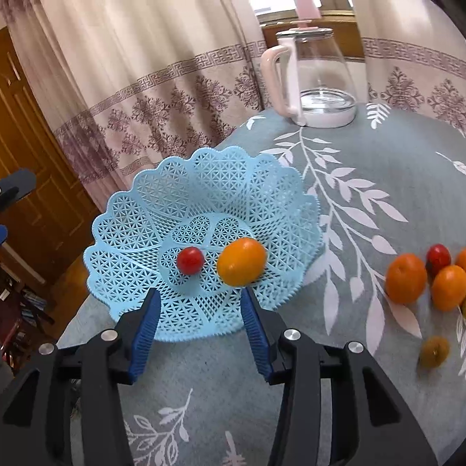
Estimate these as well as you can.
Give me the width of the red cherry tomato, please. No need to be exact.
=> The red cherry tomato: about 3 cm.
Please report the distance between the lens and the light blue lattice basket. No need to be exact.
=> 25 cm from the camera.
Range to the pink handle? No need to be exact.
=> Close to 27 cm.
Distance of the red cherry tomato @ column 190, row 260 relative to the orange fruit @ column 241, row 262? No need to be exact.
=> It comes to 5 cm.
